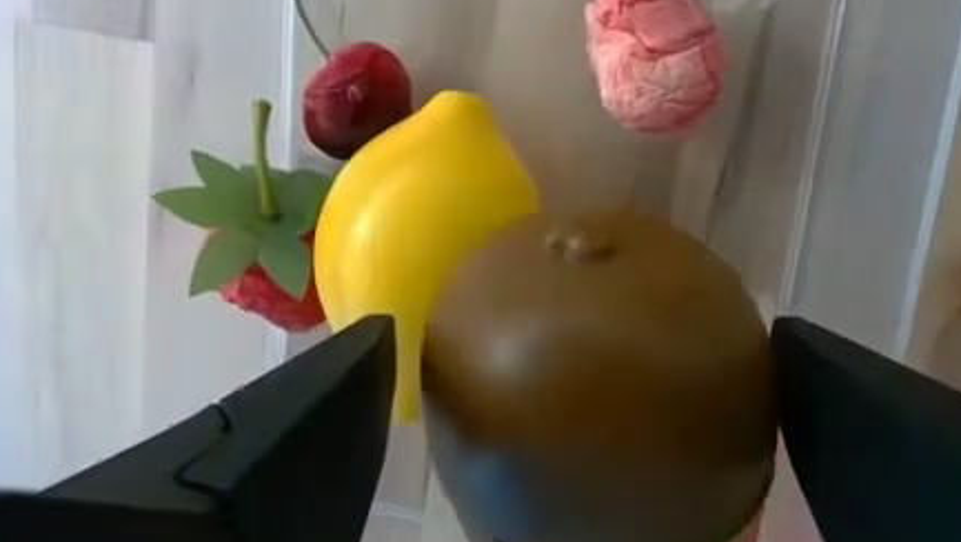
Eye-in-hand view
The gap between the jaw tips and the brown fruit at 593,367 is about 1.0 inches.
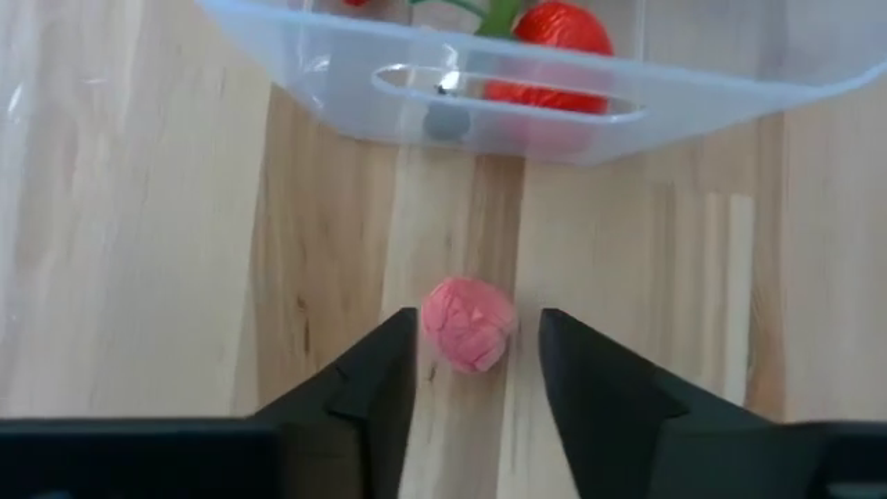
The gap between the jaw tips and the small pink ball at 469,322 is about 0.8 inches.
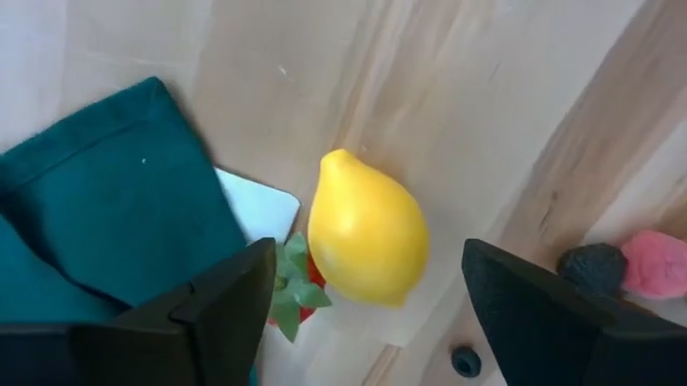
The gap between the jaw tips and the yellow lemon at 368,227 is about 0.5 inches.
